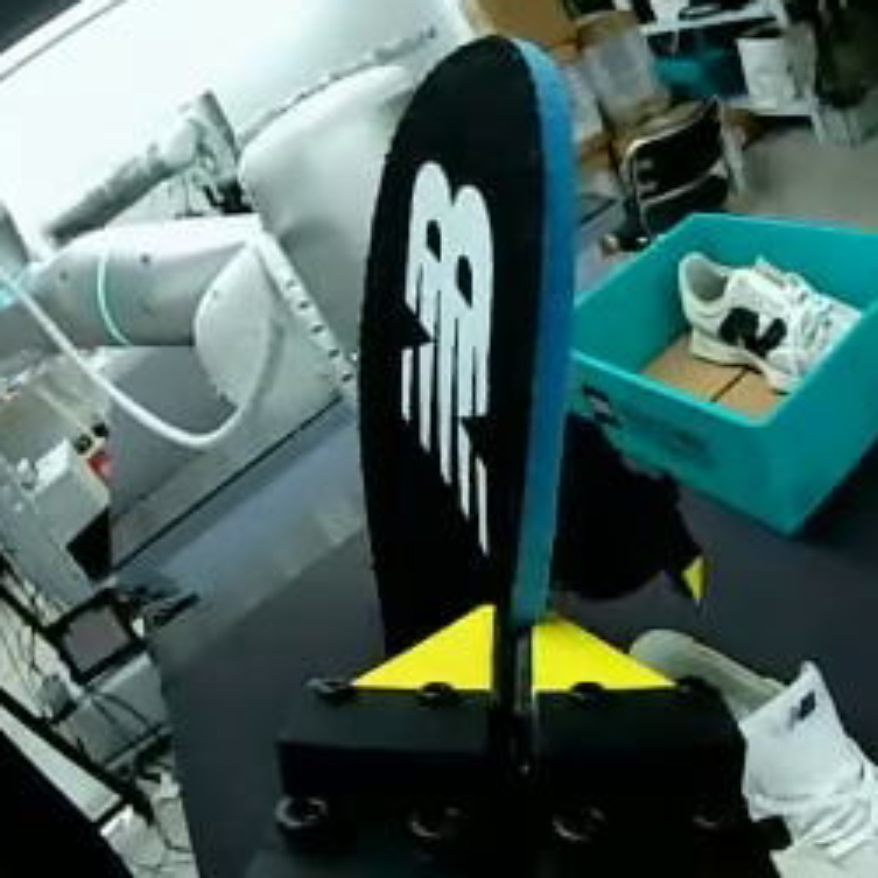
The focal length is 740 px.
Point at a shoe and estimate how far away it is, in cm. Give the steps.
Pixel: (753, 316)
Endpoints: (737, 362), (777, 269)
Span in the image = √((777 - 737)² + (362 - 269)²) = 101 px
True span ≈ 11.9 cm
Depth = focal length × true span / span in the image = 740 × 11.9 / 101 = 87.2 cm
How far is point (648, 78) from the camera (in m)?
3.06
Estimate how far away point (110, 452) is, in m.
1.75
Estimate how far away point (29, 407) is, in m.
3.58
